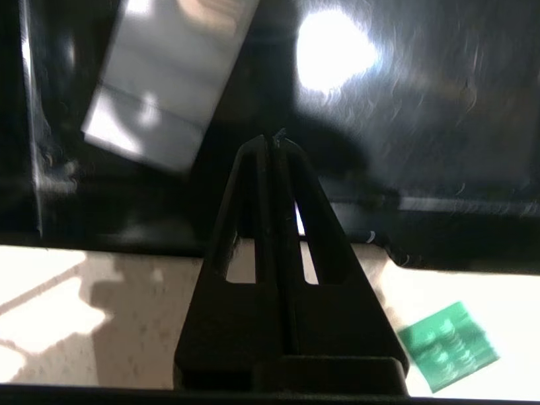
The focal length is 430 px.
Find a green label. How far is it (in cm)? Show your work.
Location: (446, 343)
Endpoints: (432, 315), (464, 376)
Size in pixels = √((464 - 432)² + (376 - 315)²) = 69 px
Actual size ≈ 2.4 cm
Distance from the camera = focal length · actual size / size in pixels = 430 · 2.4 / 69 = 15.0 cm
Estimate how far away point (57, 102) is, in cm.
14.9
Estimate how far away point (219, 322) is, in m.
0.07
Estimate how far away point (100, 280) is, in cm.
17.2
